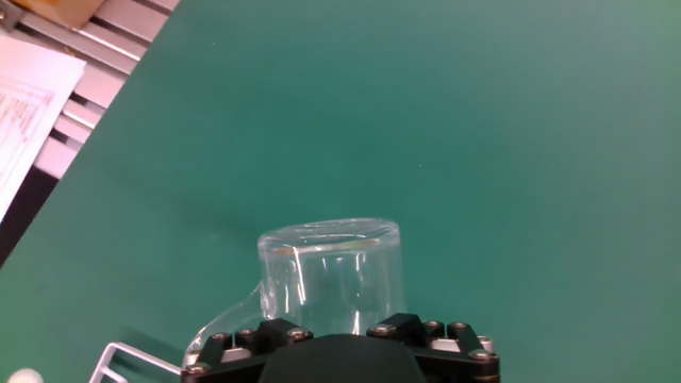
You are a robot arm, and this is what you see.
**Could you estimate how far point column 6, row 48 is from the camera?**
Point column 6, row 48 sits 0.477 metres from the camera.

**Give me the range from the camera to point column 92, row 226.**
Looking through the camera, point column 92, row 226 is about 0.430 metres away.

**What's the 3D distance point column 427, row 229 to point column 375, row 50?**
Point column 375, row 50 lies at a distance from point column 427, row 229 of about 0.179 metres.

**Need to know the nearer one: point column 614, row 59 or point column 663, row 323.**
The nearer to the camera, of point column 614, row 59 and point column 663, row 323, is point column 663, row 323.

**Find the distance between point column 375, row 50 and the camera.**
The depth of point column 375, row 50 is 0.460 metres.

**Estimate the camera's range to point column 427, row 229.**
The estimated depth of point column 427, row 229 from the camera is 0.417 metres.

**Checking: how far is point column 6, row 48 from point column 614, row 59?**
A straight line from point column 6, row 48 to point column 614, row 59 would be 0.588 metres long.

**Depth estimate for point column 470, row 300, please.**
Point column 470, row 300 appears at a camera distance of 0.400 metres.

